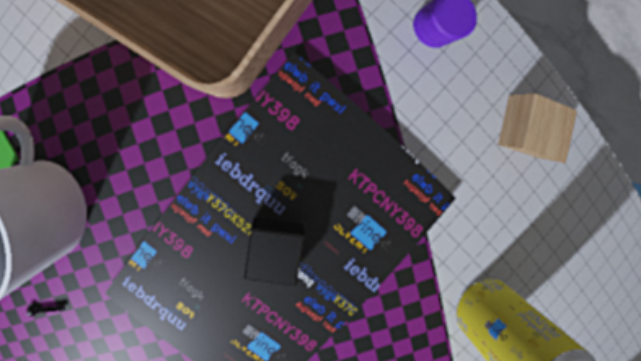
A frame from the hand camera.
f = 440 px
### Find the distance between the can located at (527, 352) and the camera. Tell me briefly.
Roughly 23.6 cm from the viewpoint.

### Please tell me the depth of the cube located at (537, 128) as seen from the camera. Tell me briefly.
Roughly 28.8 cm.

### Does the gap between the lens and the cylinder located at (446, 20) exceed 40 cm?
No

### Judging from the image, how far is the mug located at (22, 209) from the cube located at (537, 128)? Tell me briefly.
The distance is about 34.3 cm.

### distance camera the book located at (287, 178)
Tell me briefly.
Close to 30.6 cm.

### Work out how far the bolt located at (35, 311) is from the can located at (527, 352). Tell me briefly.
About 37.6 cm, straight-line.

### What's nearer the camera in this picture, the point at (266, 307) or the mug located at (22, 209)? Tell me briefly.
The mug located at (22, 209), it seems.

